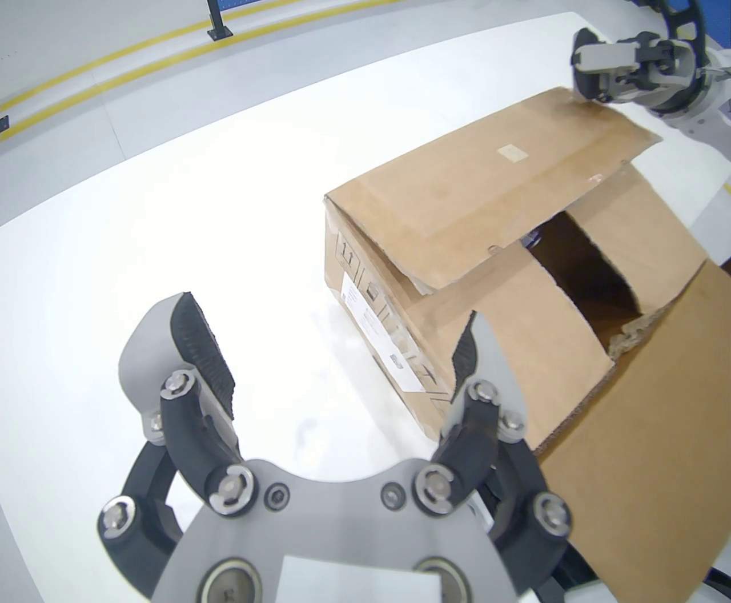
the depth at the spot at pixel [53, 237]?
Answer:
13.6 in.
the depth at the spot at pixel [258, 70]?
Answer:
63.3 in.
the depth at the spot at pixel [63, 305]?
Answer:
12.7 in.
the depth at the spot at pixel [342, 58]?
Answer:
67.1 in.
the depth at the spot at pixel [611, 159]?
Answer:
9.0 in.
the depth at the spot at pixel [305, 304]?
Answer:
13.9 in.
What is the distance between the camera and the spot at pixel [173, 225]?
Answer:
14.4 in.
